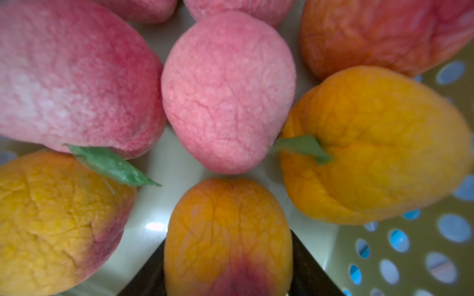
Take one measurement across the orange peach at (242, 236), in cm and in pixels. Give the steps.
True size ~ 5.1 cm
Edge pixels: (166, 236), (291, 236)
Apparent size = 291 - 166 = 125 px
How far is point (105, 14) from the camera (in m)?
0.06
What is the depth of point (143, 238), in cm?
11.9
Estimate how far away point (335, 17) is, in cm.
6.3
